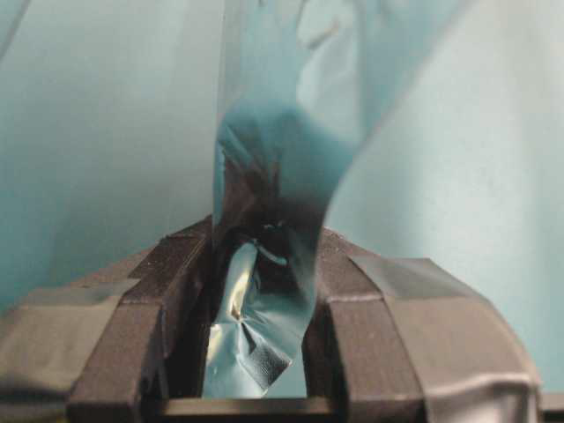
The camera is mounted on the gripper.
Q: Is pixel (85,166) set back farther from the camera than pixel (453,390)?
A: yes
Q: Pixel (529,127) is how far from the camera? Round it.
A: about 20 centimetres
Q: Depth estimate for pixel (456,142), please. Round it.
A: about 19 centimetres
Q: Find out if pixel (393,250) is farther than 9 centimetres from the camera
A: yes
